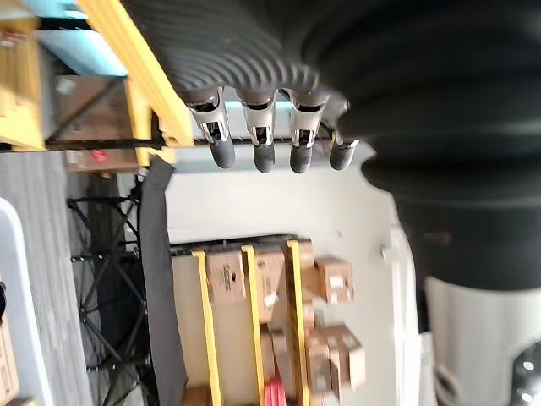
What's the range from the camera to point (278,271)? Report lengths in cm. Answer: 166.4 centimeters
What's the depth to point (205,130)? Report lengths in cm. Answer: 13.4 centimeters
Check which of point (136,80) and point (244,46) is farther from the camera. Answer: point (136,80)
For this image, determine the depth of point (204,295). Report lengths in cm. Answer: 141.5 centimeters
Compute the depth of point (437,297) in camera coordinates. Report lengths in cm. Answer: 6.0 centimeters
